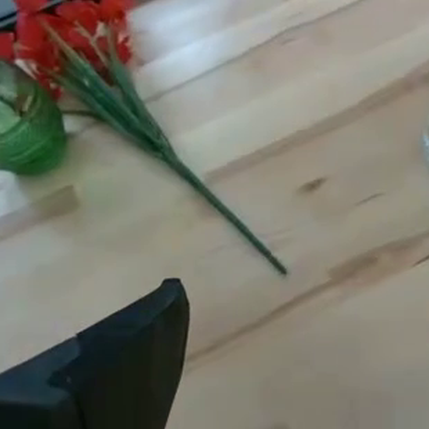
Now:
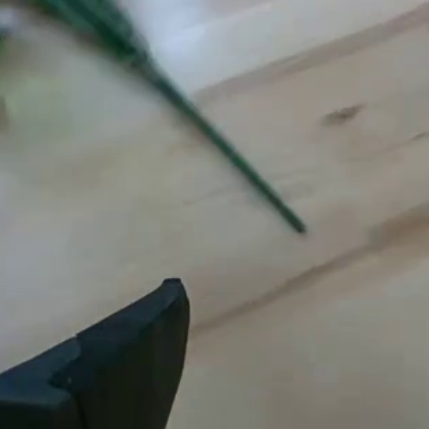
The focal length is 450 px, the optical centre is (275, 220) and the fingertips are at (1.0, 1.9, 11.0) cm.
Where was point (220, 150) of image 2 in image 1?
[224, 216]
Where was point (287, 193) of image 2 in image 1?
[273, 246]
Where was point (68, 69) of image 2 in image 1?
[116, 161]
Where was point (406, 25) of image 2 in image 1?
[351, 115]
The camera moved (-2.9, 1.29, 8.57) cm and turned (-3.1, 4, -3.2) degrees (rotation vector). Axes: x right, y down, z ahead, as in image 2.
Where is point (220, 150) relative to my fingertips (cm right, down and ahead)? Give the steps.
In image 1: (224, 216)
Lens distortion: small
With the camera's turn undone = (224, 216) rotated by (3.1, -4, 3.2) degrees = (193, 188)
Shift in y = 188 - 150 = 38 px
Pixels from centre = 188 - 220 = -32 px
Depth = (focal length * move down - pixels from centre * move ahead) / shift = (450 * 1.29 - (-32) * 8.57) / 38 = (580.5 - (-274.24)) / 38 = 854.74 / 38 = 22.5 cm
Right of the camera = (x - centre x) * depth / focal length = (220 - 275) * 22.5 / 450 = -2.8 cm
Down from the camera = (y - centre y) * depth / focal length = (150 - 220) * 22.5 / 450 = -3.5 cm
From the fingertips = (right, down, depth) - fingertips = (-2.8, -3.5, 22.5) - (1.0, 1.9, 11.0) = (-3.8, -5.4, 11.5) cm
Would the fingertips close on that exact spot? no
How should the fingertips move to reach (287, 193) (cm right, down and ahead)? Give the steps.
In image 1: (273, 246)
Lens distortion: small
With the camera's turn undone = (273, 246) rotated by (3.1, -4, 3.2) degrees = (241, 221)
Shift in x = 241 - 287 = -46 px
Pixels from centre = 241 - 275 = -34 px
Depth = (focal length * move right - pixels from centre * move ahead) / shift = (450 * (-2.9) - (-34) * 8.57) / (-46) = (-1305 - (-291.38)) / (-46) = -1013.62 / (-46) = 22.0 cm
Right of the camera = (x - centre x) * depth / focal length = (287 - 275) * 22.0 / 450 = 0.6 cm
Down from the camera = (y - centre y) * depth / focal length = (193 - 220) * 22.0 / 450 = -1.3 cm
From the fingertips = (right, down, depth) - fingertips = (0.6, -1.3, 22.0) - (1.0, 1.9, 11.0) = (-0.4, -3.2, 11.0) cm
Would the fingertips close on that exact spot? no
